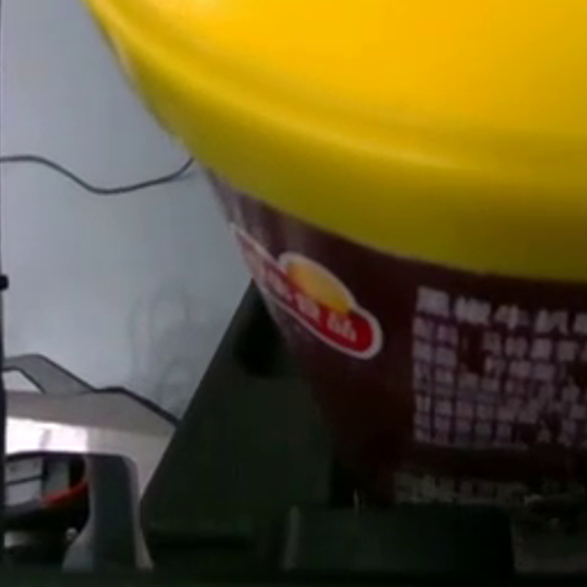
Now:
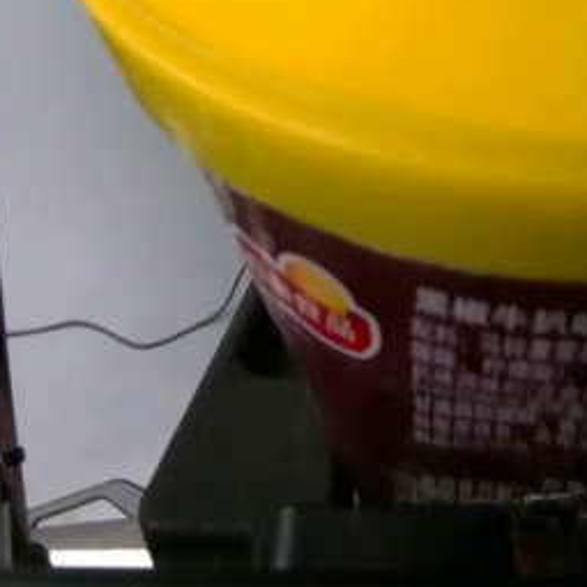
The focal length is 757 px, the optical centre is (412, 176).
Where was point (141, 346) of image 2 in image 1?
[98, 191]
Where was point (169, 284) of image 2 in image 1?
[133, 139]
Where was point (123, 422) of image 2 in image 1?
[72, 256]
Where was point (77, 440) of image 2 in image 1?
[24, 266]
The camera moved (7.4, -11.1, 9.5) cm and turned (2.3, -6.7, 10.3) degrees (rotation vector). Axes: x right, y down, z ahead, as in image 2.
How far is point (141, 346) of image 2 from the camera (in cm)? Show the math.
In image 1: (98, 191)
Lens distortion: small
Corrected for the turn = (98, 191) rotated by (-2.3, 6.7, -10.3) degrees = (206, 266)
Shift in y = 266 - 346 = -80 px
Pixels from centre = 266 - 176 = 90 px
Depth = (focal length · move down - pixels from centre · move ahead) / shift = (757 · (-11.1) - 90 · 9.5) / (-80) = (-8402.7 - 855) / (-80) = -9257.7 / (-80) = 115.7 cm
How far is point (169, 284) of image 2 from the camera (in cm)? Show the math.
In image 1: (133, 139)
Lens distortion: small
Corrected for the turn = (133, 139) rotated by (-2.3, 6.7, -10.3) degrees = (230, 211)
Shift in y = 211 - 284 = -73 px
Pixels from centre = 211 - 176 = 35 px
Depth = (focal length · move down - pixels from centre · move ahead) / shift = (757 · (-11.1) - 35 · 9.5) / (-73) = (-8402.7 - 332.5) / (-73) = -8735.2 / (-73) = 119.7 cm
